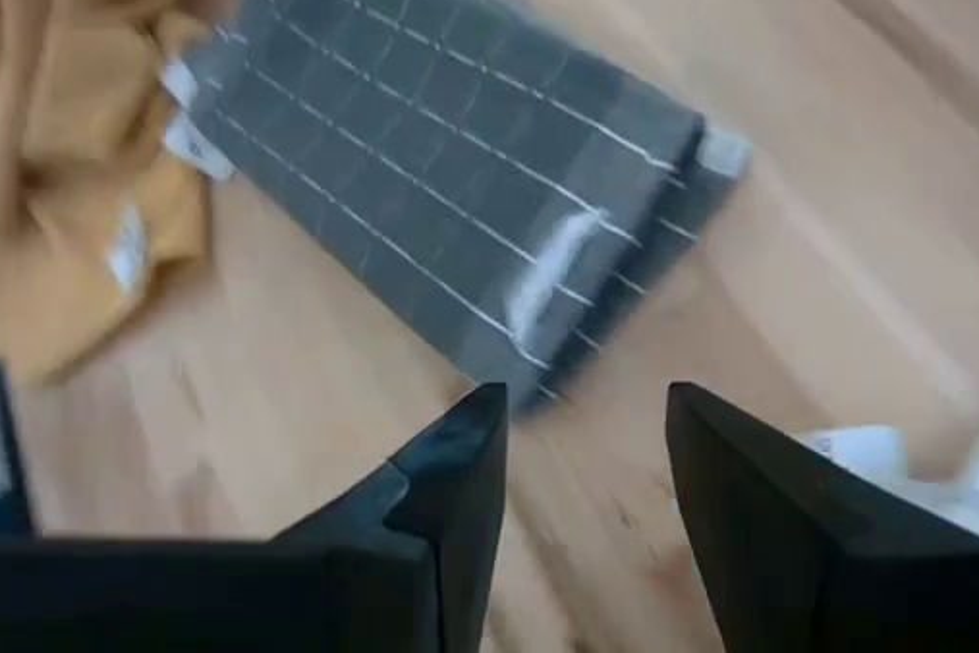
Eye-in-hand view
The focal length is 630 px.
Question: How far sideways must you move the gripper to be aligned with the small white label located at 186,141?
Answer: Approximately 22.0 cm left.

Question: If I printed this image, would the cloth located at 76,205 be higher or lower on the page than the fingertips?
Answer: In the image, the cloth located at 76,205 appears higher than the fingertips.

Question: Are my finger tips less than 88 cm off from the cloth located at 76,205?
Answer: yep

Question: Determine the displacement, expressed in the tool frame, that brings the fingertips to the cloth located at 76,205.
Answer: Go 30.7 cm left, 2.8 cm down and 30.0 cm forward.

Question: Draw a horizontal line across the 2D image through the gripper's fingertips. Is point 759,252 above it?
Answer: Yep.

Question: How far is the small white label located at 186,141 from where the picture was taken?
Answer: The depth is 37.5 cm.

